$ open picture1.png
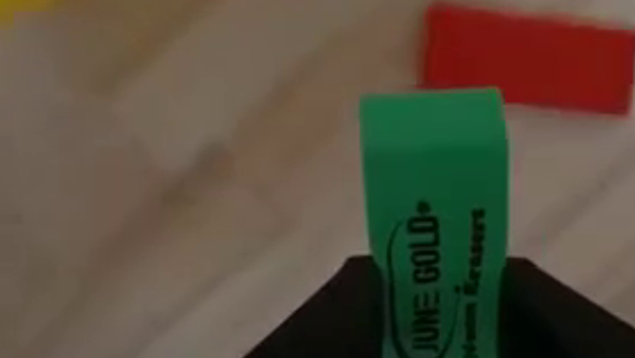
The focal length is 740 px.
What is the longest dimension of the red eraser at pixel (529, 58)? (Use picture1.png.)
5 centimeters

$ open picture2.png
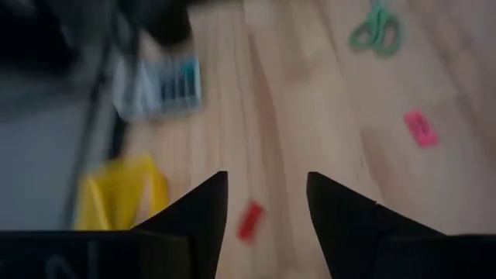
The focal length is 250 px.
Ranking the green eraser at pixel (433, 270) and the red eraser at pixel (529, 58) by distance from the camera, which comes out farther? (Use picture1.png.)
The red eraser

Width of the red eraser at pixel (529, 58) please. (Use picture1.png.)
2 centimeters

